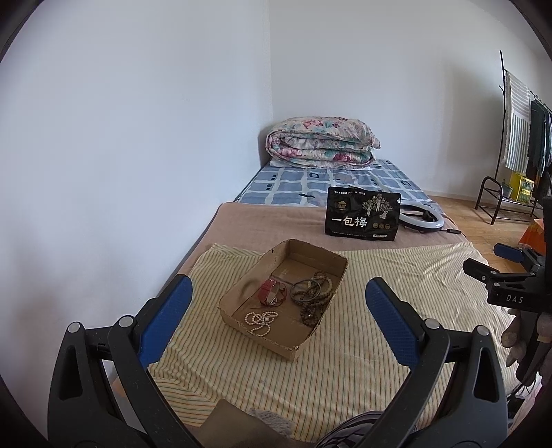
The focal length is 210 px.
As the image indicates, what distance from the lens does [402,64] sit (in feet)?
4.02

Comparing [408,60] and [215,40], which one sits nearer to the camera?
[215,40]

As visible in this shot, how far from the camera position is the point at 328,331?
36.2cm

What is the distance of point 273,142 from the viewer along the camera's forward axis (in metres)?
1.28

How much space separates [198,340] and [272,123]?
1.66m

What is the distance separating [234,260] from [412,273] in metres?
0.48

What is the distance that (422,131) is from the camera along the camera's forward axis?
1475 mm

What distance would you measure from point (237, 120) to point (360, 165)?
0.84 meters

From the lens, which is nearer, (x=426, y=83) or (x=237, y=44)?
(x=237, y=44)

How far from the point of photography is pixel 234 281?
0.47m

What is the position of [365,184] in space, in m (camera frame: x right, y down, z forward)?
(0.484, -0.180, 1.085)

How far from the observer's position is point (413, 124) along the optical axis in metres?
1.47

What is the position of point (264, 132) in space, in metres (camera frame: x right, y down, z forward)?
(-0.088, -0.602, 1.426)

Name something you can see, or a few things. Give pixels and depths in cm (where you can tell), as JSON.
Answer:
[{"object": "shallow cardboard tray", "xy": [242, 296], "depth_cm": 41.6}, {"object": "red strap watch", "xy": [271, 292]}, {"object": "pearl string", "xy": [261, 319]}]

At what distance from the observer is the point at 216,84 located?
2.154ft

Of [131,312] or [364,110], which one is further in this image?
[364,110]

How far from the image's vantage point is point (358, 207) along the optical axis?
61.3cm

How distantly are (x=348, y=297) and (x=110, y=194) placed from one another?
53.2 cm
